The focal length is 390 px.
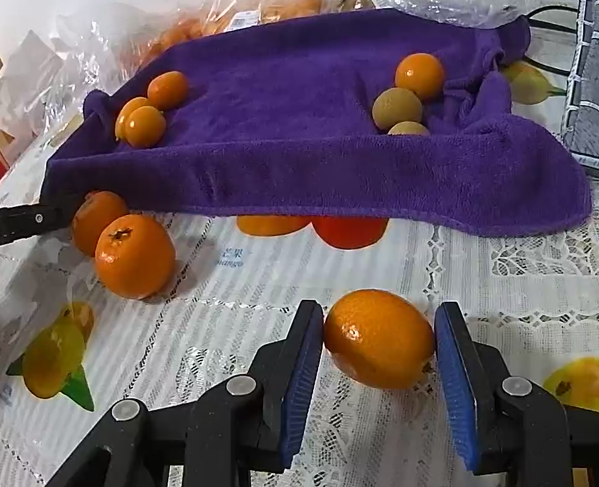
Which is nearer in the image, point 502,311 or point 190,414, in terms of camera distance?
point 190,414

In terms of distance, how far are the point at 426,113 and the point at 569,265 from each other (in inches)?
4.83

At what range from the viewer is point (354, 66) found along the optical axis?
0.285 meters

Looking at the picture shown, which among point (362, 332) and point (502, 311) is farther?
point (502, 311)

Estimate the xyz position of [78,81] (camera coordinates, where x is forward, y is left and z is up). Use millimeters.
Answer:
(423, 303, 199)

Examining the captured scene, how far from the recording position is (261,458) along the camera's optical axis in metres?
0.067

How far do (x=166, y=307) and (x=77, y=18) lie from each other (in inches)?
16.34

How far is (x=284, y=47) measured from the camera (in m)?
0.338

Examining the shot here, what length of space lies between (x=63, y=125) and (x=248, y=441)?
18.81 inches

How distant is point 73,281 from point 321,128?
188 millimetres

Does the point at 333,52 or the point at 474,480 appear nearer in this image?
the point at 474,480

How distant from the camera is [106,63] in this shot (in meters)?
0.421

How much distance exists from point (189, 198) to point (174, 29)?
0.375 meters

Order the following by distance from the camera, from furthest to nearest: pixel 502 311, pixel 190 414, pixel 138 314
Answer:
pixel 138 314 > pixel 502 311 > pixel 190 414

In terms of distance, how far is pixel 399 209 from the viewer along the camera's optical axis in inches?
6.75

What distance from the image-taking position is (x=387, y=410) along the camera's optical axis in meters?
0.122

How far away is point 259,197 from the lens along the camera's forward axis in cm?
19.8

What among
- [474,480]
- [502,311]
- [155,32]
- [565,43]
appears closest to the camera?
[474,480]

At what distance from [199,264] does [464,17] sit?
0.249 meters

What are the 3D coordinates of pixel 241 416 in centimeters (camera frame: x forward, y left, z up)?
(7.4, 1.3, -3.5)

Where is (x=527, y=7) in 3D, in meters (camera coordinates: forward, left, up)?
(0.205, -0.156, 0.170)

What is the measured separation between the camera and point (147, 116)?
279mm

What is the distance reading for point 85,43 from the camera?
38.8 centimetres
